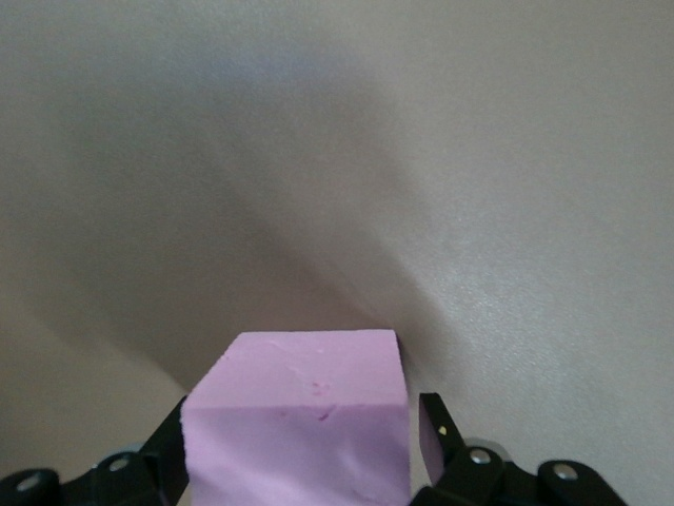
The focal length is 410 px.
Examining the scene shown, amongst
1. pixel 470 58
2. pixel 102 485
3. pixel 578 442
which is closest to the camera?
pixel 102 485

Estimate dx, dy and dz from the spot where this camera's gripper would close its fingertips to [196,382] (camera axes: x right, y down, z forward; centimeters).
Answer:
(-4.9, -0.6, 0.7)

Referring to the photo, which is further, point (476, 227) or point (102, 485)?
point (476, 227)

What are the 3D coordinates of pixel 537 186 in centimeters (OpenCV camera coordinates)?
(7.5, -2.6, 15.3)

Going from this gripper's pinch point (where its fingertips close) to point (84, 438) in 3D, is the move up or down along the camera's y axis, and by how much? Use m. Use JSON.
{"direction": "down", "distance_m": 0.021}

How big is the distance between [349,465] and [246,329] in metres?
0.08

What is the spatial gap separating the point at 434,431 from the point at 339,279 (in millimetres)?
65

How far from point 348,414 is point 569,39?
0.485 feet

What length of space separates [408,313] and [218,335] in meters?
0.08

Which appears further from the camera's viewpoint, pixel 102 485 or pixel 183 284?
pixel 183 284

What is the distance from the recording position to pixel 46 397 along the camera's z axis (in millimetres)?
175

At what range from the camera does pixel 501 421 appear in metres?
0.17

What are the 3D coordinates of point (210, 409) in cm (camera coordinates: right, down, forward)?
(-3.4, 4.0, 10.6)

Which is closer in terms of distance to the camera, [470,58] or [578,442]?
[470,58]

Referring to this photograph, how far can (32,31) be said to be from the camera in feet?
0.50

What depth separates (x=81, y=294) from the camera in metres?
0.17

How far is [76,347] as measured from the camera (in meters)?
0.17

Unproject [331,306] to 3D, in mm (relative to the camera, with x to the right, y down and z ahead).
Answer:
(-3, 21, 163)

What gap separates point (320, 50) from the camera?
0.15 meters

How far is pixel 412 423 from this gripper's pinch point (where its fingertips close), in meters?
0.04

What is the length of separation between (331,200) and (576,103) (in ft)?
0.32

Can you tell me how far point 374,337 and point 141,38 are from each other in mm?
142

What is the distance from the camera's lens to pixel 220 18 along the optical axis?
0.15m

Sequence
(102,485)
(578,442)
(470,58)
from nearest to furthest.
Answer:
(102,485) → (470,58) → (578,442)

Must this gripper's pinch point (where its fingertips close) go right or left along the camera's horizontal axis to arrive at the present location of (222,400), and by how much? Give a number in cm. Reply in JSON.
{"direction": "left", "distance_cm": 2.0}

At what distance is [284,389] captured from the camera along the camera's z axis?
0.369 feet

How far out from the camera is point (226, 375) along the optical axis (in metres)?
0.12
